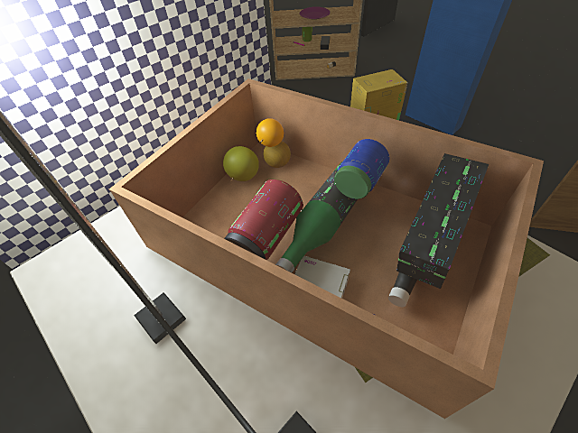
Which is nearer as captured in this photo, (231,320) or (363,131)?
(231,320)

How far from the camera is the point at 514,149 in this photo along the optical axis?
1841mm

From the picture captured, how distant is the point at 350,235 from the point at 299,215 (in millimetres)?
129

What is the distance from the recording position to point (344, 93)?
7.459ft

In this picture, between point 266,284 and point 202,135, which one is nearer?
point 266,284

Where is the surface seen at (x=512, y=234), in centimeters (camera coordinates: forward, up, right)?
(49.1, -2.7, 32.1)

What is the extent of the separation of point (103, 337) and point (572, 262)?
2.790 feet

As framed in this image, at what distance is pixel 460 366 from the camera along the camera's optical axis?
368 mm

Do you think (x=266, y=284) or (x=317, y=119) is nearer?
(x=266, y=284)

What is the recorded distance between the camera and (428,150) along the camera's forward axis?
647mm

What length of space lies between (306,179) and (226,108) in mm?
238

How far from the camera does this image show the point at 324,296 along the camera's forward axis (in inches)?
16.87

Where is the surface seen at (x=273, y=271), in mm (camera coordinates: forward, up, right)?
(455, -74, -21)

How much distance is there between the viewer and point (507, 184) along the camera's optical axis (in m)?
0.61

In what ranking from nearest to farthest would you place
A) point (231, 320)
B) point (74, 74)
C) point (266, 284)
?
point (266, 284)
point (231, 320)
point (74, 74)

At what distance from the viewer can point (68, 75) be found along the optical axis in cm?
63.4

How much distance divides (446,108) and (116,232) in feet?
5.84

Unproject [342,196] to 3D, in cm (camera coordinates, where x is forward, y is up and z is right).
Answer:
(65.2, 3.9, 10.2)

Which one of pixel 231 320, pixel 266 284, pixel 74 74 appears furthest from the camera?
pixel 74 74

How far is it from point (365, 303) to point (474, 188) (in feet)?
0.86

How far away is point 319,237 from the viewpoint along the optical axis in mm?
603

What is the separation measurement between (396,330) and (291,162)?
0.53 meters

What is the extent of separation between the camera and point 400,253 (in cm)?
52.2
